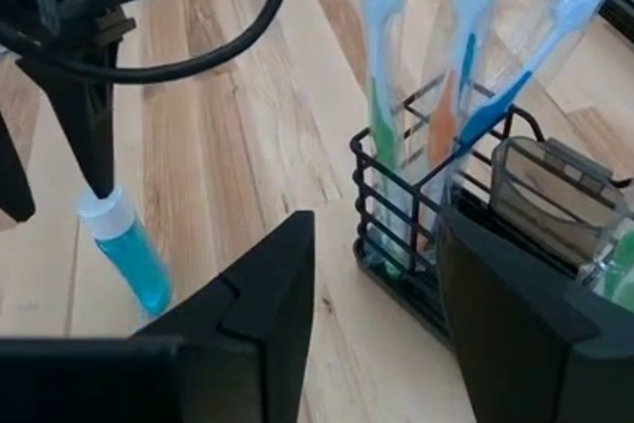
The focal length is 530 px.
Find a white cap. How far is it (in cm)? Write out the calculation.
Pixel: (107, 214)
Edges: (83, 223), (125, 199)
Span in pixels = sqrt((125 - 83)^2 + (223 - 199)^2) = 48 px
Actual span ≈ 2.2 cm
Depth = focal length * actual span / span in pixels = 530 * 2.2 / 48 = 24.3 cm
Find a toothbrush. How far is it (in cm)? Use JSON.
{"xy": [573, 10], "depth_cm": 21.9}
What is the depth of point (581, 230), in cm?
23.1
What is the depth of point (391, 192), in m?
0.237
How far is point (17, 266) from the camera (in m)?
0.331
